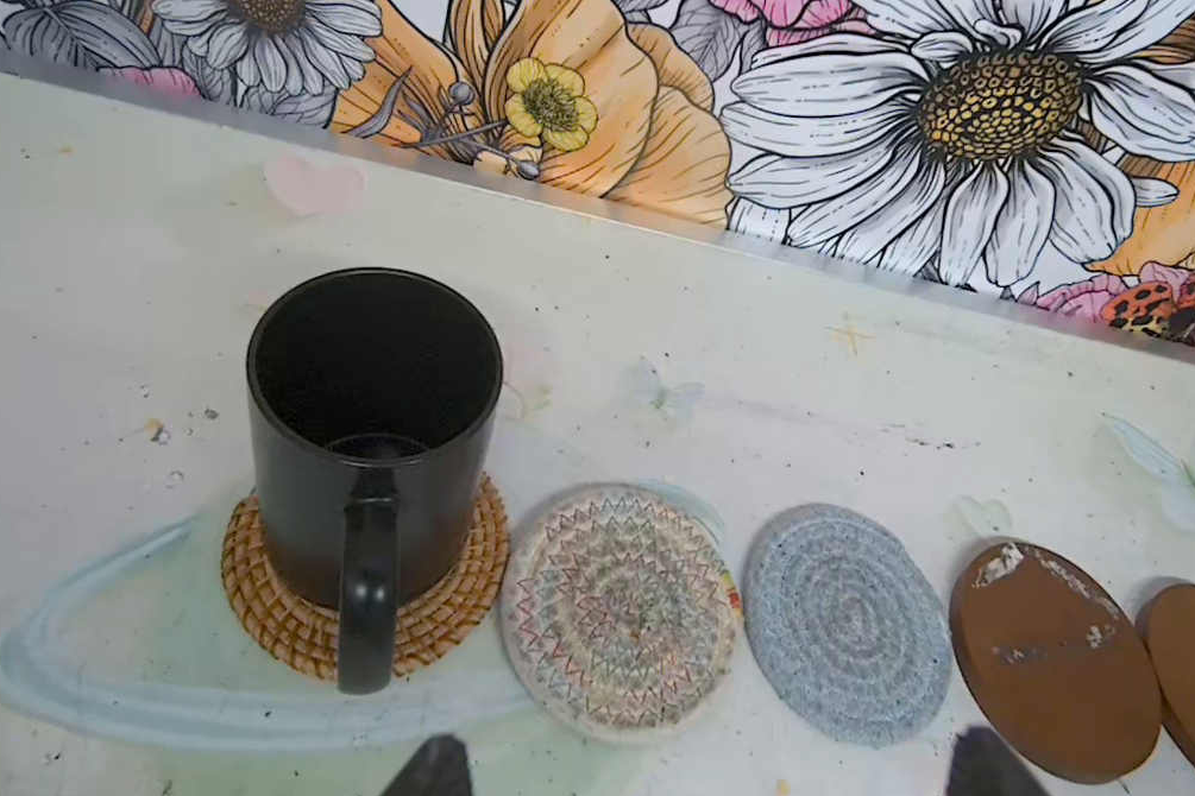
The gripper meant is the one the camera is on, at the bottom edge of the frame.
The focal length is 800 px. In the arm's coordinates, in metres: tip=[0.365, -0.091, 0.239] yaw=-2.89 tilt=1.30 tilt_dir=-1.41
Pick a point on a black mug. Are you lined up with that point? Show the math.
Black mug: pixel (375, 364)
Spot straight below the gripper: below the picture
Error right in the picture ≈ -0.084 m
Error up in the picture ≈ 0.188 m
Picture right, in the arm's axes = (cos(yaw), sin(yaw)) = (cos(-2.89), sin(-2.89)) = (-0.969, -0.249)
Picture up, in the arm's axes = (-sin(yaw), cos(yaw)) = (0.249, -0.969)
Move = error right * picture right + error up * picture up = -0.084 * (-0.969, -0.249) + 0.188 * (0.249, -0.969) = (0.128, -0.161) m
Goal = tip + move = (0.365, -0.091) + (0.128, -0.161) = (0.493, -0.252) m
Distance to move = sqrt(0.128^2 + (-0.161)^2) = 0.206 m
Lined up (within 0.02 m)? 0.206 >= 0.02, so no
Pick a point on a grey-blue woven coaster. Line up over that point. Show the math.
Grey-blue woven coaster: pixel (842, 611)
Spot straight below the gripper: below the picture
Error right in the picture ≈ 0.138 m
Error up in the picture ≈ 0.156 m
Picture right, in the arm's axes = (cos(yaw), sin(yaw)) = (cos(-2.89), sin(-2.89)) = (-0.969, -0.249)
Picture up, in the arm's axes = (-sin(yaw), cos(yaw)) = (0.249, -0.969)
Move = error right * picture right + error up * picture up = 0.138 * (-0.969, -0.249) + 0.156 * (0.249, -0.969) = (-0.095, -0.186) m
Goal = tip + move = (0.365, -0.091) + (-0.095, -0.186) = (0.270, -0.277) m
Distance to move = sqrt((-0.095)^2 + (-0.186)^2) = 0.209 m
Lined up already (within 0.02 m)? 0.209 >= 0.02, so no
